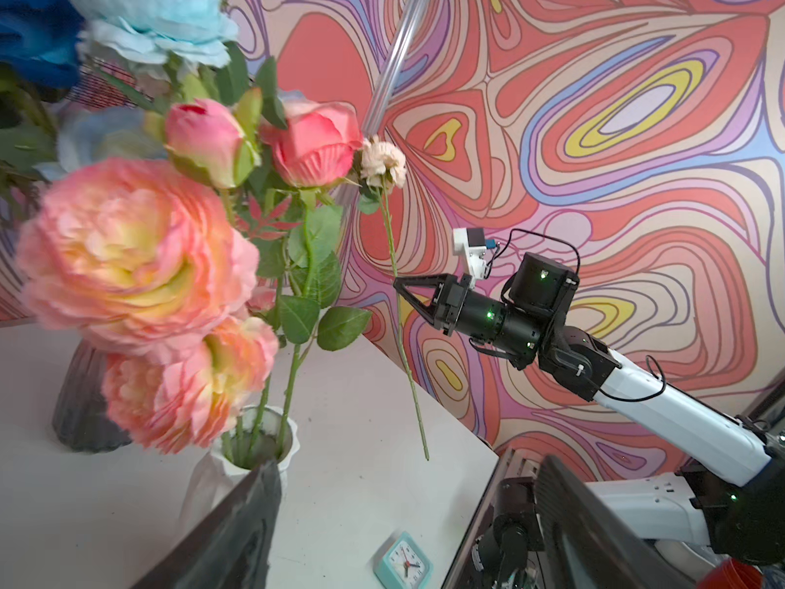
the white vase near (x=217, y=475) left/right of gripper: left
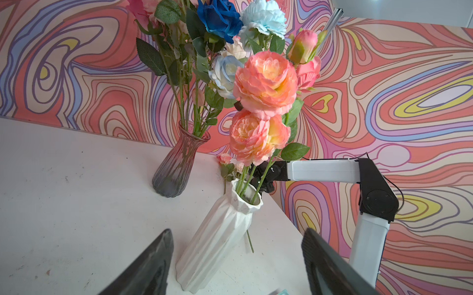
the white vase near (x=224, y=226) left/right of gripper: left
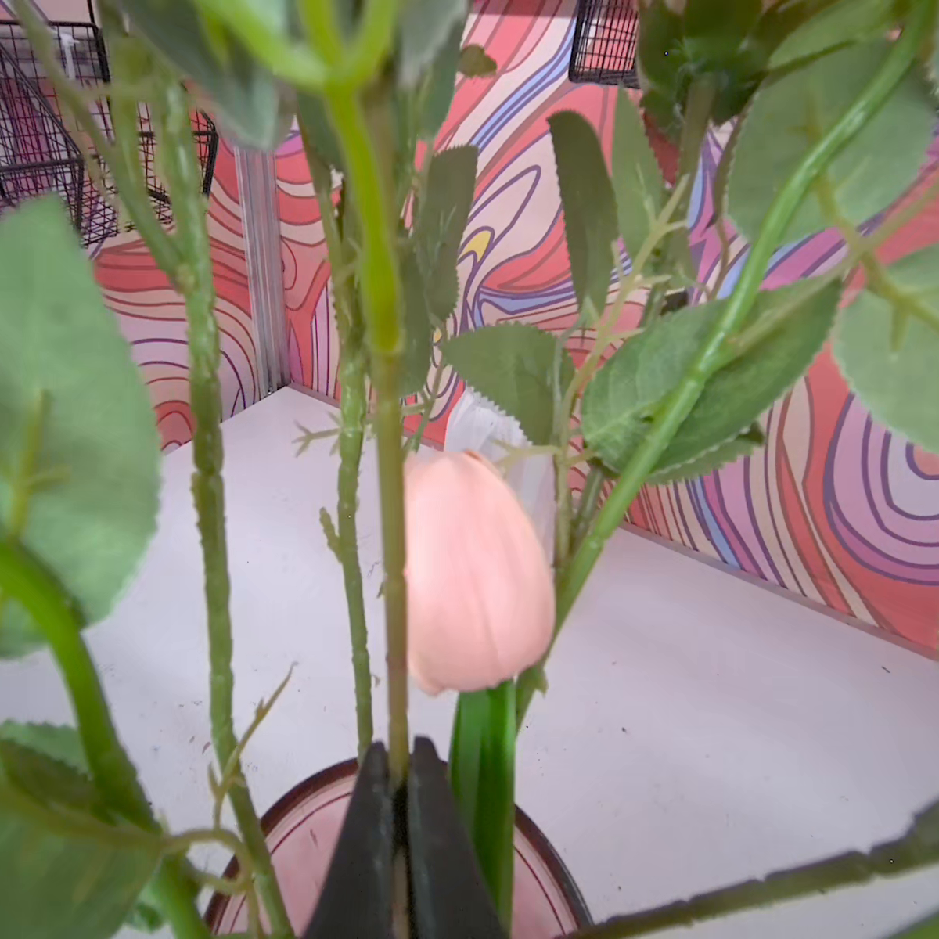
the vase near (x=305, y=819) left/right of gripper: left
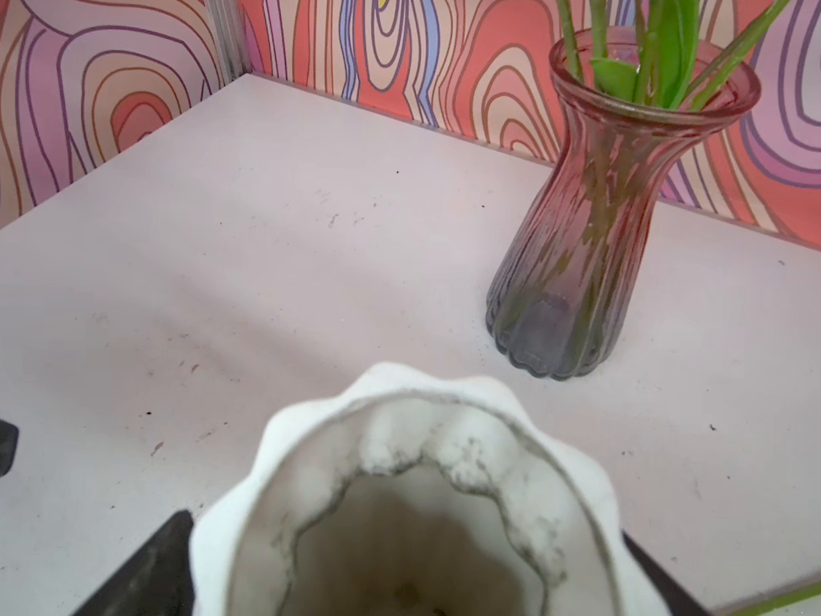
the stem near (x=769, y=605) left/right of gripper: right
